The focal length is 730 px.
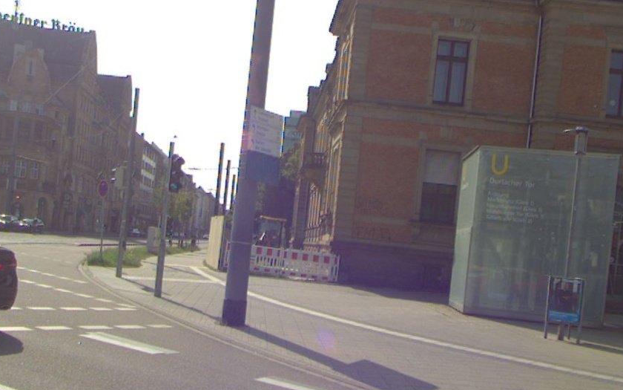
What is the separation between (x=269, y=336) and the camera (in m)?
12.0

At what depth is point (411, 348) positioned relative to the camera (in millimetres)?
12083

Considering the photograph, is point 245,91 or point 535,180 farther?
point 535,180

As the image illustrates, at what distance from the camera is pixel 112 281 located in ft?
63.9

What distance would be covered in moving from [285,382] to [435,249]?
65.3 ft

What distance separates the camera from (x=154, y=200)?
4748 centimetres

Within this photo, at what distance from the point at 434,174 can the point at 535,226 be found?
9.46 m

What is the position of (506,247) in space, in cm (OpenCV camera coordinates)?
(492, 131, 1897)

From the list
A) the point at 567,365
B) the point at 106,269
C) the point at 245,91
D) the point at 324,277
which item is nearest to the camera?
the point at 567,365

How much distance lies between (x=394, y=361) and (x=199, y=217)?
202 feet

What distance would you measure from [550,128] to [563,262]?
9857 millimetres

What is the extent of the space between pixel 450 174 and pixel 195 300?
14433mm

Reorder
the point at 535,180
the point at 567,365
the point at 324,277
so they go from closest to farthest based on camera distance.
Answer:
the point at 567,365 → the point at 535,180 → the point at 324,277

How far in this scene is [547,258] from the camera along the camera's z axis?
1890cm

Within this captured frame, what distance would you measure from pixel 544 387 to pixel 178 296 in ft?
31.6

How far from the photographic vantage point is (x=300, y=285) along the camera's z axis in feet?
81.3

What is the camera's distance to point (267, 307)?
16.3m

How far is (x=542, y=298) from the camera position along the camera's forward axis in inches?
742

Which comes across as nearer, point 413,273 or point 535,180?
point 535,180

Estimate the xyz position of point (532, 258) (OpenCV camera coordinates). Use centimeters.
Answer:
(552, 156, 1890)

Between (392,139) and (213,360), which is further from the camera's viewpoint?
(392,139)

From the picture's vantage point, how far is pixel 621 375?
1149 centimetres

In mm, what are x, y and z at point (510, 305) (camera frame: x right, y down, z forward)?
(5021, 2728, 18892)
